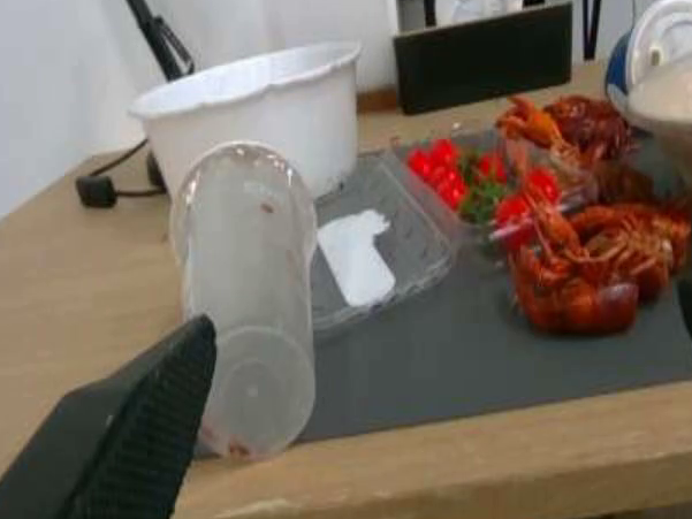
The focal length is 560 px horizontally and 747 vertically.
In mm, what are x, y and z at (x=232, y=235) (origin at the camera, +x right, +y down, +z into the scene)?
(-55, -9, 286)

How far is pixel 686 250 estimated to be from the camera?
0.992ft

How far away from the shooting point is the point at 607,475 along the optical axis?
21.5cm

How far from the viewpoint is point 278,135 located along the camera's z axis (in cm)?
48.4

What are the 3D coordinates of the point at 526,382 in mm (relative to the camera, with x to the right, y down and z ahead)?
(88, 45, 263)

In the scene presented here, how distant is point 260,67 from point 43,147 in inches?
17.79

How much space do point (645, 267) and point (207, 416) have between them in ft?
0.727

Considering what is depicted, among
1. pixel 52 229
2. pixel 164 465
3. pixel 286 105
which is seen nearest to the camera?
pixel 164 465

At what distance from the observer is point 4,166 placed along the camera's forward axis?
927 millimetres

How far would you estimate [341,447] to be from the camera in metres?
0.259

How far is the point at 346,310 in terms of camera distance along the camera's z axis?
0.337 metres

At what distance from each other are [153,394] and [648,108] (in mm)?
325

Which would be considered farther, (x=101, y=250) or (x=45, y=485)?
(x=101, y=250)

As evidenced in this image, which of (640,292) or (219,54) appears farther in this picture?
(219,54)

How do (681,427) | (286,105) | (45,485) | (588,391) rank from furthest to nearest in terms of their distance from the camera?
(286,105), (588,391), (681,427), (45,485)

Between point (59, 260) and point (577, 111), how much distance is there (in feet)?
1.623

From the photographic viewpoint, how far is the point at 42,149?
0.914m

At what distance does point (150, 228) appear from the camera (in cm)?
57.4

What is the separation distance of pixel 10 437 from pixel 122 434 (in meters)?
0.283

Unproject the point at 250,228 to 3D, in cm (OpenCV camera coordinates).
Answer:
(-4.7, -1.1, 29.1)

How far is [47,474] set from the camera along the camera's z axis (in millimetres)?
82

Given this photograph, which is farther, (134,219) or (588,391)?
(134,219)

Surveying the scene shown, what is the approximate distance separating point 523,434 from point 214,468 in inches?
5.54
